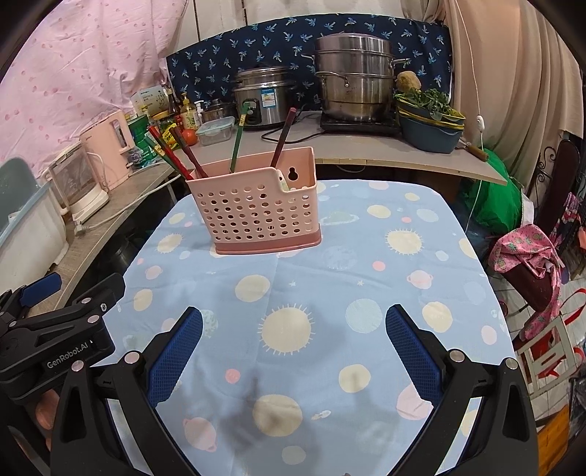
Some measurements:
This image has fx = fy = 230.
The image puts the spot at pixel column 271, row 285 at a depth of 13 inches.
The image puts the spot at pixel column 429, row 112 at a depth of 18 inches.
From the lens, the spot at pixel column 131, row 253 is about 23 inches away.
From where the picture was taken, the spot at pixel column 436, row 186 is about 25 inches away.
